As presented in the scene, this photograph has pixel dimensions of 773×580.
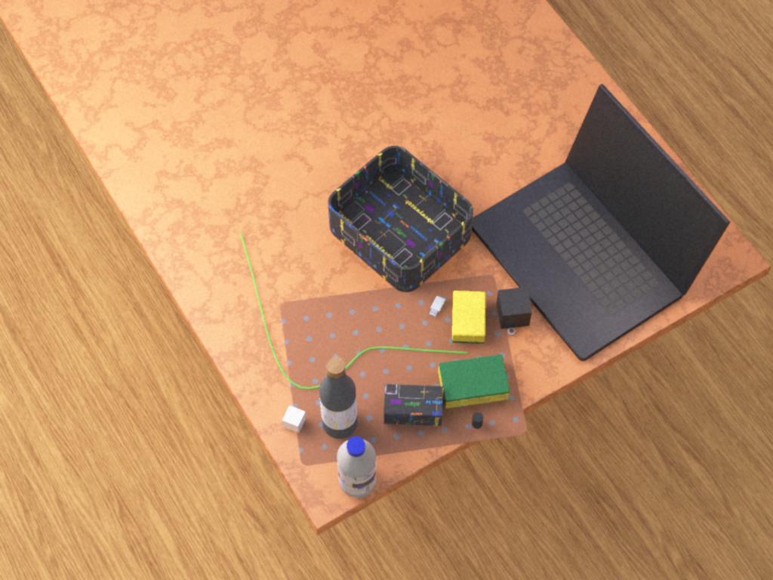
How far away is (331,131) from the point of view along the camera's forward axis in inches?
110.46

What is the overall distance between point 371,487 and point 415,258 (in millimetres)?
455

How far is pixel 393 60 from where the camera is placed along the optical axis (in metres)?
2.884

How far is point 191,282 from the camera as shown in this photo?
8.695 ft

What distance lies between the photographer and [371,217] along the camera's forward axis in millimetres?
2710

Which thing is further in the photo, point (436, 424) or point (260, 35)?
point (260, 35)

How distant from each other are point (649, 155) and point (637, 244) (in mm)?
192

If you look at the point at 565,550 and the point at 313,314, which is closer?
the point at 313,314

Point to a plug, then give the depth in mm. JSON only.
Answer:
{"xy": [436, 306], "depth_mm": 2617}

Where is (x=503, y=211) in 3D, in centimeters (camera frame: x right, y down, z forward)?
(21.5, -14.5, 270.7)

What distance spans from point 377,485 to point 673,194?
28.13 inches

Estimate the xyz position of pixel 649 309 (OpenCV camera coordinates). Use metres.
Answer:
(0.467, 0.034, 2.610)

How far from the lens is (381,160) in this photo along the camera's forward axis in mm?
2699

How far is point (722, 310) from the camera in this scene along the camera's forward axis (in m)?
3.391

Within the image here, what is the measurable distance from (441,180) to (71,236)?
46.97 inches

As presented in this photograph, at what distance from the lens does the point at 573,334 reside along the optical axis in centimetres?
258.6

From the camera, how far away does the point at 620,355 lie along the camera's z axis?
2587 millimetres

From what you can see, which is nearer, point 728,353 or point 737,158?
point 728,353

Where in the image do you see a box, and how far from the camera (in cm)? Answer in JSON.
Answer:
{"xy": [413, 405], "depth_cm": 248.7}
